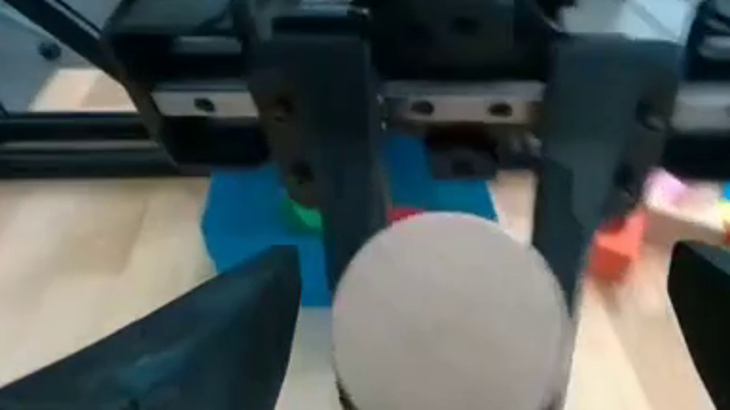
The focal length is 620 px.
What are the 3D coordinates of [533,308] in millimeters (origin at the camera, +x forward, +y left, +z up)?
(78, -22, -13)

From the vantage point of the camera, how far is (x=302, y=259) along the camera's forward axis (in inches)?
15.13

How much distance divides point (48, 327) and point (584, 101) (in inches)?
15.08

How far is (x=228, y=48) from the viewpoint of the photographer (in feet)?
0.526

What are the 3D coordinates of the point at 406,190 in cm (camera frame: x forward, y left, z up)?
(48.8, -3.4, 1.2)

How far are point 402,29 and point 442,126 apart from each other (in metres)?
0.032

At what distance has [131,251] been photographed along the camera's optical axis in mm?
460

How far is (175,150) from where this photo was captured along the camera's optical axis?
191 millimetres

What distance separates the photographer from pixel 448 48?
15.3 centimetres

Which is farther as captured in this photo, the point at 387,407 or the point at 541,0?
the point at 541,0

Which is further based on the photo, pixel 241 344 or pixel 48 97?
pixel 48 97

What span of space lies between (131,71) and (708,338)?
0.481ft

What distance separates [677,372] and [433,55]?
1.050ft

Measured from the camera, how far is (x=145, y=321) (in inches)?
3.14

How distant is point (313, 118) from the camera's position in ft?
0.465

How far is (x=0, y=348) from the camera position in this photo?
394mm

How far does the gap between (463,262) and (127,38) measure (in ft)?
0.381

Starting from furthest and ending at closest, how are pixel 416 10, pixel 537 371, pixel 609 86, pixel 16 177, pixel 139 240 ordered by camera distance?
pixel 16 177
pixel 139 240
pixel 416 10
pixel 609 86
pixel 537 371

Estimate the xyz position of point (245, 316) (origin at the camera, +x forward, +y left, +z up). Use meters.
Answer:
(0.084, 0.016, -0.015)

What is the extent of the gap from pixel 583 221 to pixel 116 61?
122 mm

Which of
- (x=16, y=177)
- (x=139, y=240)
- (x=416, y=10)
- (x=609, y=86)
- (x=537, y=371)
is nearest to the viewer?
(x=537, y=371)

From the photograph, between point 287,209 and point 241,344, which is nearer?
point 241,344

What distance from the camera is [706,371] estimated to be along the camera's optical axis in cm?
9.2
